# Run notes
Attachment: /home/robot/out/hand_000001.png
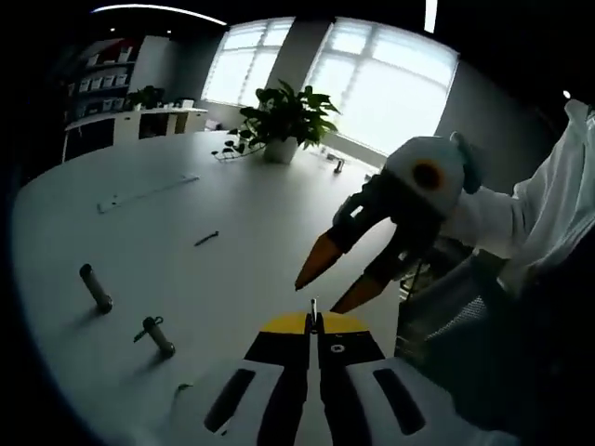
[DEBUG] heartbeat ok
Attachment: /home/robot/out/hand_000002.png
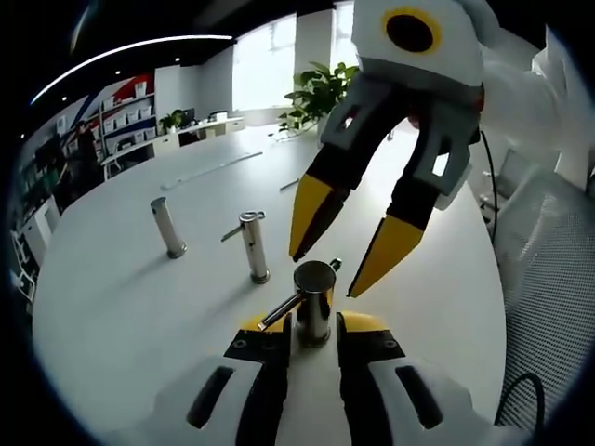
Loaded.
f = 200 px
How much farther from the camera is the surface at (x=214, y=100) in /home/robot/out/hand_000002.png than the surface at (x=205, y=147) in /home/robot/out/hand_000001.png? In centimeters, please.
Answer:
282.6 cm
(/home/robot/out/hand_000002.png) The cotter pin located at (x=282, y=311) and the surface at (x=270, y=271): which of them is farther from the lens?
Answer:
The surface at (x=270, y=271)
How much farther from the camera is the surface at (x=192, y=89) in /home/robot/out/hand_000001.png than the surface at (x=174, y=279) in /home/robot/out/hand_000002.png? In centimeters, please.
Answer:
273.5 cm
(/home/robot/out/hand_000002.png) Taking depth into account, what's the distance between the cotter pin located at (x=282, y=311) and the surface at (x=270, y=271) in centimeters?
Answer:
9.4 cm
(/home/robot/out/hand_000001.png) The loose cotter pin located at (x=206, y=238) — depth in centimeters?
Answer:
30.2 cm
